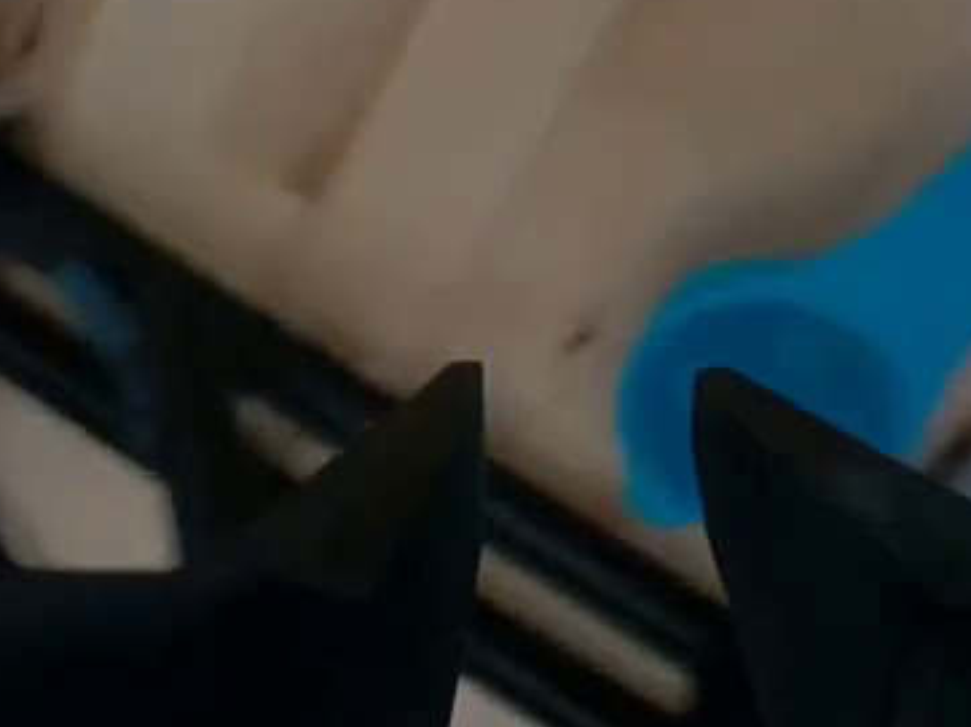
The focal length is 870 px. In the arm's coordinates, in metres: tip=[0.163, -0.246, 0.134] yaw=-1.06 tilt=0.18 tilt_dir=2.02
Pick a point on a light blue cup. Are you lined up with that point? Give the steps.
Light blue cup: at (814, 355)
Where the gripper would land: (650, 155)
Offset right in the image ≈ 0.044 m
Offset up in the image ≈ -0.042 m
Image right, in the arm's axes = (cos(yaw), sin(yaw)) = (cos(-1.06), sin(-1.06)) = (0.489, -0.872)
Image up, in the arm's axes = (-sin(yaw), cos(yaw)) = (0.872, 0.489)
Move = offset right × image right + offset up × image up = 0.044 × (0.489, -0.872) + (-0.042) × (0.872, 0.489) = (-0.015, -0.059) m
New position = tip + move = (0.163, -0.246) + (-0.015, -0.059) = (0.148, -0.305) m
Length of the move = √((-0.015)² + (-0.059)²) = 0.061 m
Lined up (within 0.02 m)? 0.061 ≥ 0.02, so no
